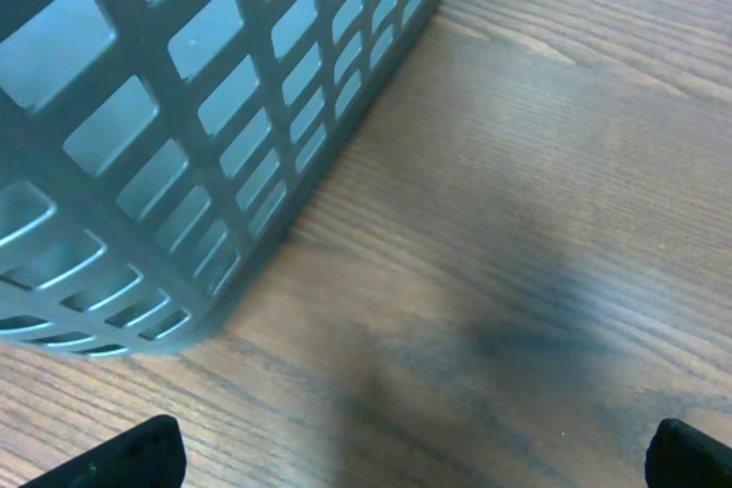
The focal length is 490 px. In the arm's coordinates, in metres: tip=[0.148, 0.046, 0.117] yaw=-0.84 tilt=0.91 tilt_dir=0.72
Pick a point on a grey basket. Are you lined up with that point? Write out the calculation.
Grey basket: pixel (113, 255)
Going straight down, the gripper lands at: (403, 480)
Error right in the image ≈ -0.080 m
Error up in the image ≈ 0.050 m
Image right, in the arm's axes = (cos(yaw), sin(yaw)) = (cos(-0.84), sin(-0.84)) = (0.667, -0.745)
Image up, in the arm's axes = (-sin(yaw), cos(yaw)) = (0.745, 0.667)
Move = error right × image right + error up × image up = -0.080 × (0.667, -0.745) + 0.050 × (0.745, 0.667) = (-0.016, 0.093) m
Target = tip + move = (0.148, 0.046) + (-0.016, 0.093) = (0.132, 0.139) m
Length of the move = √((-0.016)² + 0.093²) = 0.094 m
Lined up (within 0.02 m)? 0.094 ≥ 0.02, so no
